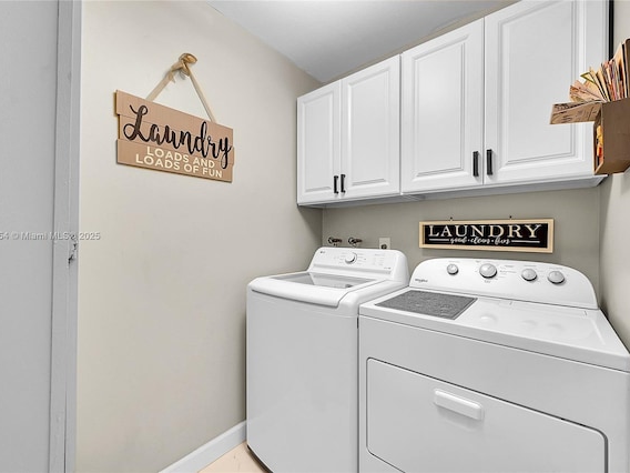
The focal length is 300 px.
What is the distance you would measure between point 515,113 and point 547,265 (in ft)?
2.32

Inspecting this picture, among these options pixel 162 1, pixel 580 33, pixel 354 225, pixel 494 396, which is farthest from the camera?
pixel 354 225

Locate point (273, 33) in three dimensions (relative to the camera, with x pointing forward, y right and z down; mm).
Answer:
(1883, -263, -1275)

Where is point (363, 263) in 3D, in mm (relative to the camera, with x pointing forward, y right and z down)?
(1890, 304, 172)

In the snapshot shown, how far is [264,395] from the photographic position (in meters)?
1.57

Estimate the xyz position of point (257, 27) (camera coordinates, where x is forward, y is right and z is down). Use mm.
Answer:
(1826, -350, -1277)

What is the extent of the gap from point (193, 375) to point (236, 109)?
153cm

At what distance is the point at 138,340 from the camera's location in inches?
54.3

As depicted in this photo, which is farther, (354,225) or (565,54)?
(354,225)

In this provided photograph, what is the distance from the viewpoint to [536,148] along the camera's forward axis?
1312 millimetres

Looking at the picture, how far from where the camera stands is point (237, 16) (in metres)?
1.74

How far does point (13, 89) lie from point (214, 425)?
71.8 inches

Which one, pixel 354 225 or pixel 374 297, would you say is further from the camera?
pixel 354 225

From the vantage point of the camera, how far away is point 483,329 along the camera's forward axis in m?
0.97

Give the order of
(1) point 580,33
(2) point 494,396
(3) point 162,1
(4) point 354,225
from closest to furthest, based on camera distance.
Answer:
(2) point 494,396 → (1) point 580,33 → (3) point 162,1 → (4) point 354,225

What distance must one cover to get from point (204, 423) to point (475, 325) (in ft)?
4.91

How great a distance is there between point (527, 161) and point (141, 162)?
5.73ft

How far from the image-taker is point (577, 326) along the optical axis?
101 centimetres

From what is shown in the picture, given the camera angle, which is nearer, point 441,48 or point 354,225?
point 441,48

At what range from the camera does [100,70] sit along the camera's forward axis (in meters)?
1.25

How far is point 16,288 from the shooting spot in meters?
0.38

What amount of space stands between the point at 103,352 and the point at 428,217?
6.09 feet

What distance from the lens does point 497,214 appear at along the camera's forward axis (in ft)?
5.53
